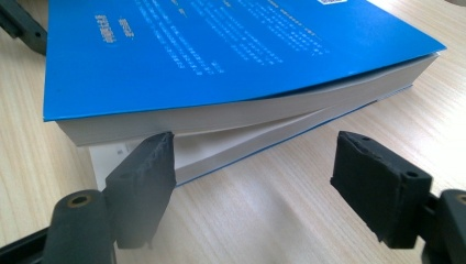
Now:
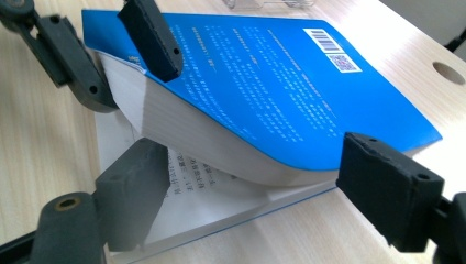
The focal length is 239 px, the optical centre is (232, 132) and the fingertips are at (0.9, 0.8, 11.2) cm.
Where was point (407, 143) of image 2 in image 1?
[403, 57]
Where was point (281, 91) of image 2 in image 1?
[259, 25]
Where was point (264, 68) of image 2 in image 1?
[238, 9]
